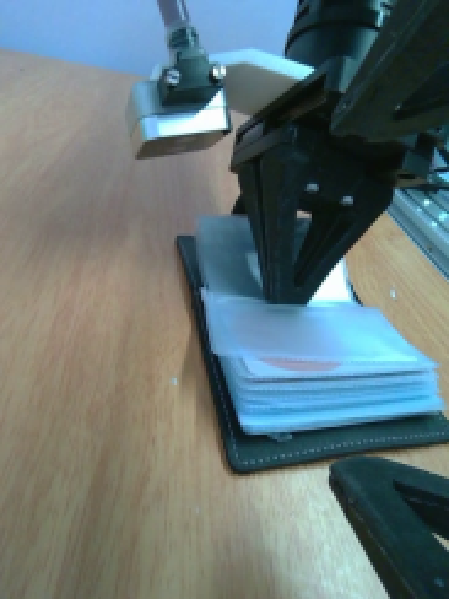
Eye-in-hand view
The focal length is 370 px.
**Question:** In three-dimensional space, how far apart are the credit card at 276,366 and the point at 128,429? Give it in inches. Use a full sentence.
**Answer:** The 3D distance between the credit card at 276,366 and the point at 128,429 comes to 2.5 in.

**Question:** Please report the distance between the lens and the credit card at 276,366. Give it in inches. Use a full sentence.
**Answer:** From the look of it, the credit card at 276,366 is 6.0 in from the camera.

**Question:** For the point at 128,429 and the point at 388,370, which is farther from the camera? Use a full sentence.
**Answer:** Of the point at 128,429 and the point at 388,370, the camera is farther from the point at 388,370.

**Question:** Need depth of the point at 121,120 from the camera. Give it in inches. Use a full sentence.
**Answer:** The depth of the point at 121,120 is 16.3 in.

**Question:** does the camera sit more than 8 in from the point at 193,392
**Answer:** No

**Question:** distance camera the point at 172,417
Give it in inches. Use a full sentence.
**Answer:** Seen from the camera, the point at 172,417 lies at a depth of 5.6 in.

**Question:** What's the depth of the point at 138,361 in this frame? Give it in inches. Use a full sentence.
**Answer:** The point at 138,361 is at a depth of 6.3 in.

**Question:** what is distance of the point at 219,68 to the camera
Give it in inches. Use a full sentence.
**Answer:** The camera depth at the point at 219,68 is 5.5 in.

